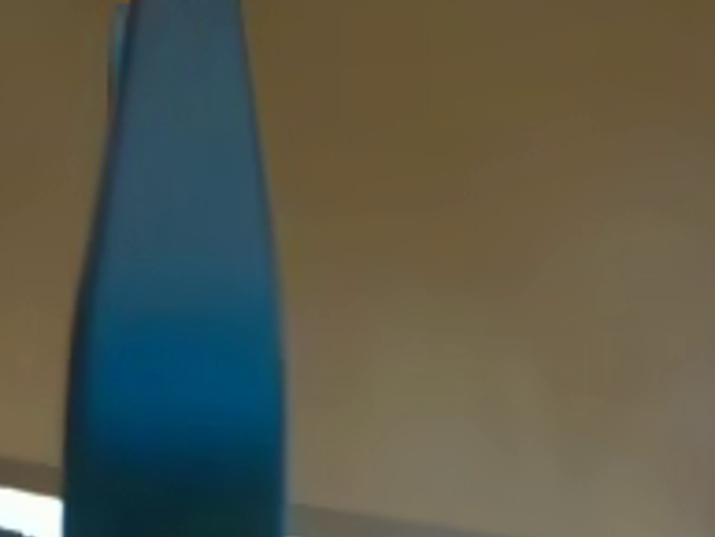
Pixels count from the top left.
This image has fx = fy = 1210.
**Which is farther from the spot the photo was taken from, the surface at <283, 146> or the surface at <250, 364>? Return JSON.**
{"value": "surface at <283, 146>"}

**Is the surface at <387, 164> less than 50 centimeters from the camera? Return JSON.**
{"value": false}

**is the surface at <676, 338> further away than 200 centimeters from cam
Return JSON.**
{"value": false}

